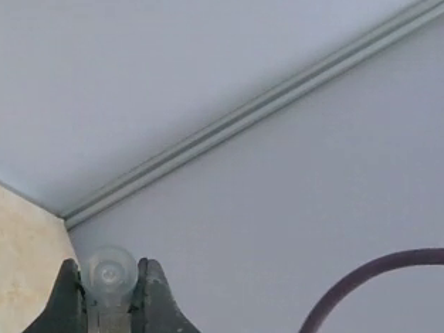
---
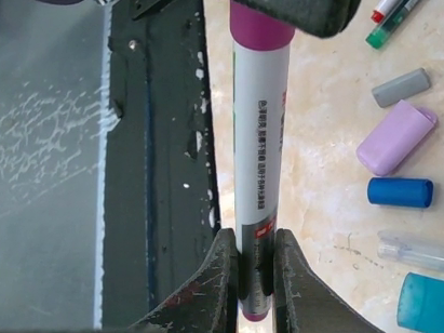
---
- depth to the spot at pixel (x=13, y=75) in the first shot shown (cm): 65
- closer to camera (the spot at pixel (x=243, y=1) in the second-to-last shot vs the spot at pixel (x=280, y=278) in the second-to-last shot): spot at pixel (x=243, y=1) in the second-to-last shot
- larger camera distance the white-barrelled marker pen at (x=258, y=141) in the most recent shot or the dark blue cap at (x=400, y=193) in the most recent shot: dark blue cap
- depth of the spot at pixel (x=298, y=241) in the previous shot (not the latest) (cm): 89
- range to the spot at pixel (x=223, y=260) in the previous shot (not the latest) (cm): 91
